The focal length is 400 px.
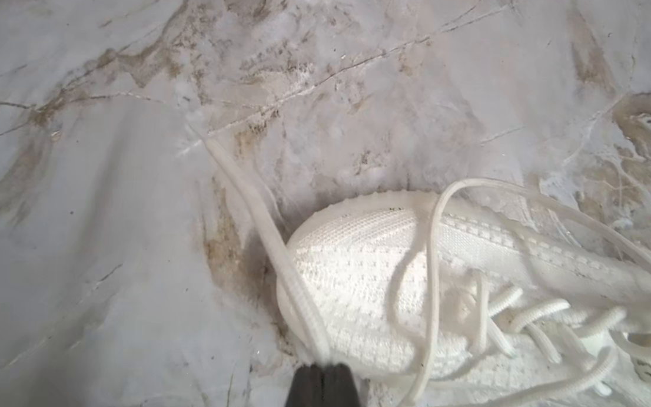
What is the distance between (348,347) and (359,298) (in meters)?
0.02

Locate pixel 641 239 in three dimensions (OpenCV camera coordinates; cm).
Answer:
(19.3, 1.9, 24.7)

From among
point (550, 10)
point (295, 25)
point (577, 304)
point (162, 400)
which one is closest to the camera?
point (577, 304)

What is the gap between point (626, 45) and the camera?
26.1 centimetres

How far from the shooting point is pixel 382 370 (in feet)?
0.62

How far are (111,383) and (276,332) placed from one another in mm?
84

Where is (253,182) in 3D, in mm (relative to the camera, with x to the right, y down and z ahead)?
(-41, -12, 224)

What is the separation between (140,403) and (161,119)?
138mm

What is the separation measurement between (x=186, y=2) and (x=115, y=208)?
120mm

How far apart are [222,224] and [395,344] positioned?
0.11m

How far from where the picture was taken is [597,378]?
0.17 metres

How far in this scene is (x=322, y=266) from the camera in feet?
0.63

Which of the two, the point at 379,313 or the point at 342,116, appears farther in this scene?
the point at 342,116

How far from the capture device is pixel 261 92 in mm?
229

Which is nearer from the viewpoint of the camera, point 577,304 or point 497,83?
point 577,304

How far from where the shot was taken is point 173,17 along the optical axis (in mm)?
228

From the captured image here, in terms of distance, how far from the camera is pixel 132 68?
0.729 feet

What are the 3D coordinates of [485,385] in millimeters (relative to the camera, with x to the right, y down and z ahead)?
(71, 74, 185)

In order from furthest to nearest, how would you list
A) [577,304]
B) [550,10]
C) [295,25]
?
1. [550,10]
2. [295,25]
3. [577,304]

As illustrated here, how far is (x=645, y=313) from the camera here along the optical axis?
16.9 cm

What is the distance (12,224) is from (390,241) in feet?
0.64

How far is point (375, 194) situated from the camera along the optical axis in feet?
0.70

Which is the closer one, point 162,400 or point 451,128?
point 162,400
